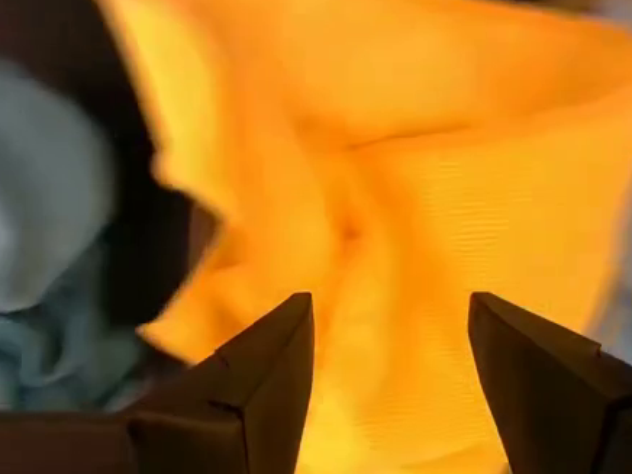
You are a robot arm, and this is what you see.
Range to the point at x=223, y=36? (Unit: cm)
Around 15 cm
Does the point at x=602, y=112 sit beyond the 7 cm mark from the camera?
Yes
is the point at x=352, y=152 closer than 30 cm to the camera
Yes
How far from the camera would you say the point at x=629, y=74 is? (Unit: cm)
Around 14 cm
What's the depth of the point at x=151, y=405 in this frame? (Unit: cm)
Around 6 cm
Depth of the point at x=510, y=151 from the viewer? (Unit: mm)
Around 147 mm
